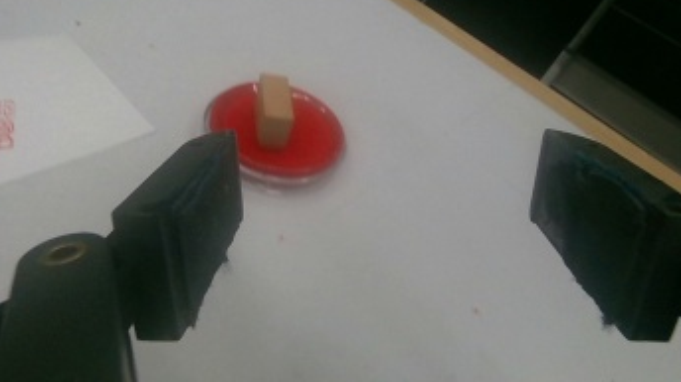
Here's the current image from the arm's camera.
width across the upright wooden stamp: 0.016 m.
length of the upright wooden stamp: 0.040 m.
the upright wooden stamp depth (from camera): 0.212 m.
